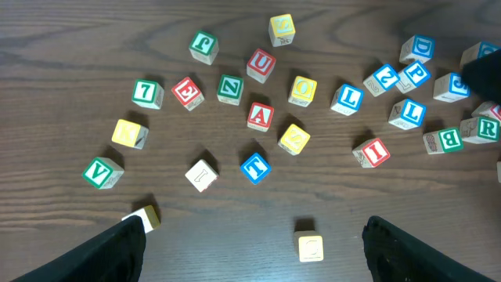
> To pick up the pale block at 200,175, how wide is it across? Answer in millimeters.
31 mm
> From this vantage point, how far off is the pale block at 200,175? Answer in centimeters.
32.3 cm
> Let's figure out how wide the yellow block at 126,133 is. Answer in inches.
1.2 in
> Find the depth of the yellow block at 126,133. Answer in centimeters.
32.6 cm
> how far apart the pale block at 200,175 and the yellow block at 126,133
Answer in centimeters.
11.0 cm
